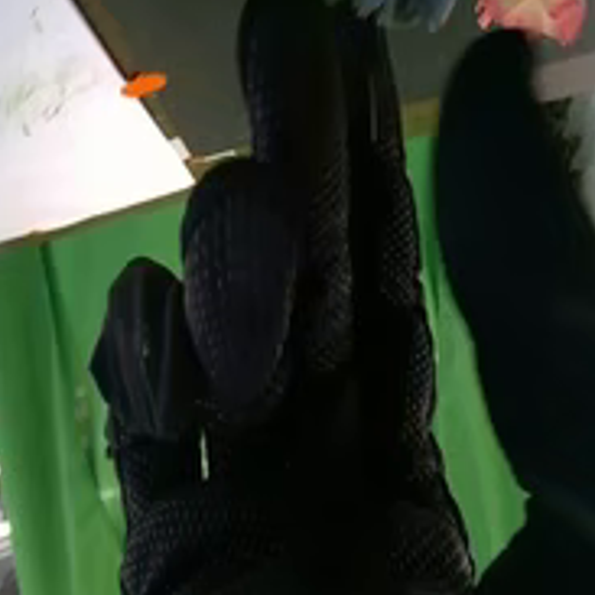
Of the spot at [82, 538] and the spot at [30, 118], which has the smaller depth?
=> spot at [30, 118]
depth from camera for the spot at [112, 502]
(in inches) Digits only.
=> 49.0
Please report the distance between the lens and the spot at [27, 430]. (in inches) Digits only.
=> 45.3
